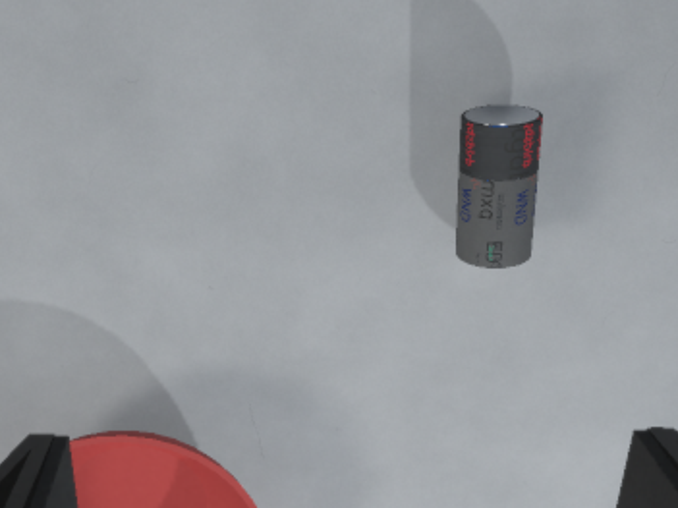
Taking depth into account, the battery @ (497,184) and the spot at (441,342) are 79 mm apart.
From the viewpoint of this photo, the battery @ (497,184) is 288 mm away.
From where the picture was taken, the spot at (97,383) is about 337 mm away.
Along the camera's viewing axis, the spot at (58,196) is 303 mm out.
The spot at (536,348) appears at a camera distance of 346 mm.
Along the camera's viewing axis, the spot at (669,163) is 318 mm out.
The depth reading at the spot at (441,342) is 341 mm.
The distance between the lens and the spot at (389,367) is 344 mm.
